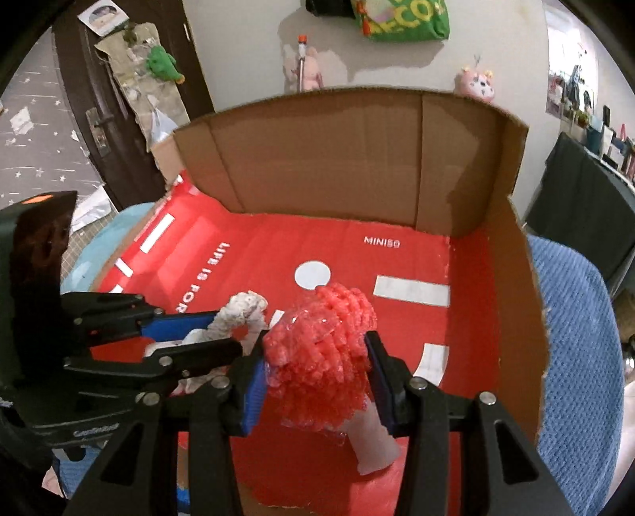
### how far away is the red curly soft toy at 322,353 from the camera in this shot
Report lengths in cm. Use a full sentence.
The red curly soft toy at 322,353 is at a depth of 9.9 centimeters.

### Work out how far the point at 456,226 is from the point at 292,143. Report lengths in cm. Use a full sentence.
The distance from the point at 456,226 to the point at 292,143 is 17.3 centimeters.

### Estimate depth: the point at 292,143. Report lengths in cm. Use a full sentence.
The point at 292,143 sits 20.1 centimeters from the camera.

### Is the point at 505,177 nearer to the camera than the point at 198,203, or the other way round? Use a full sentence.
Weighing the point at 198,203 against the point at 505,177 for camera distance, the nearer is the point at 505,177.

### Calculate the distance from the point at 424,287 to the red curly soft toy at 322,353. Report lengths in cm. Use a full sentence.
The distance from the point at 424,287 to the red curly soft toy at 322,353 is 12.7 centimeters.

